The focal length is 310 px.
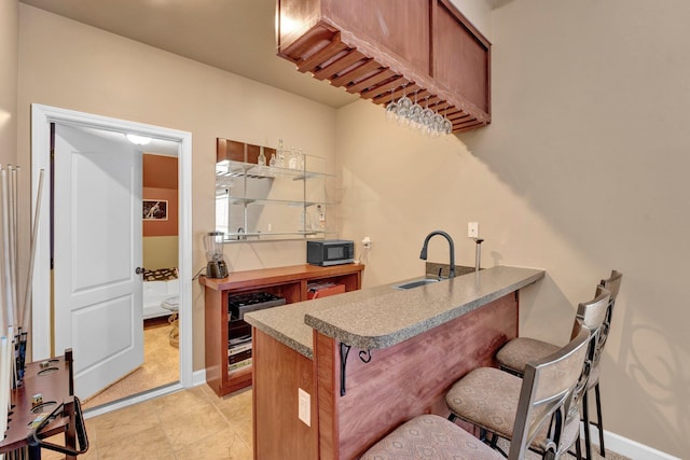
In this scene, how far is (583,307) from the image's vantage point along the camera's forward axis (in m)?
1.02

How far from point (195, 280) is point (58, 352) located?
0.95 metres

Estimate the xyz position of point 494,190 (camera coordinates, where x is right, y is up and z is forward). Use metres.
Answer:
(1.09, 0.29, 2.25)

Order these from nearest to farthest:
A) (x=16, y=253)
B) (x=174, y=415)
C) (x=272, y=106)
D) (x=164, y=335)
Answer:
(x=16, y=253)
(x=174, y=415)
(x=272, y=106)
(x=164, y=335)

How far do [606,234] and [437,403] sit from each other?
1396mm

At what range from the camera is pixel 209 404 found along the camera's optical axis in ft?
7.55

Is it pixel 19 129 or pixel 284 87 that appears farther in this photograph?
pixel 284 87

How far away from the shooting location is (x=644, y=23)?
5.46ft

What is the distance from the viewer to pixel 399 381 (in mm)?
1180

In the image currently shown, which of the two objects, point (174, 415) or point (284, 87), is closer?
point (174, 415)

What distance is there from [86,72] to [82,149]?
531 mm

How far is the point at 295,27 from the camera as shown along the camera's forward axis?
1.29 m

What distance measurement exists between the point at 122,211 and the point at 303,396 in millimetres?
2371

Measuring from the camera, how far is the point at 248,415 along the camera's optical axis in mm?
2166

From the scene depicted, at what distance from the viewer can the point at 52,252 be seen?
2.06 metres

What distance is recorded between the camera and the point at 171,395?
7.91ft

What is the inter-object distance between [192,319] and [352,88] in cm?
218

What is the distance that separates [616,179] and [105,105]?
10.9 feet

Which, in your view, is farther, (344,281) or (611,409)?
(344,281)

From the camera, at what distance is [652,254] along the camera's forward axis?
1644mm

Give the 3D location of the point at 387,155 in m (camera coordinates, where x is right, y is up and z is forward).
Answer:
(0.42, 0.73, 3.02)

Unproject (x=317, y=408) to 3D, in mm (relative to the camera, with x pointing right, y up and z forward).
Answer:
(-91, -593, 1018)

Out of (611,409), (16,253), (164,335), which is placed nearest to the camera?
(16,253)
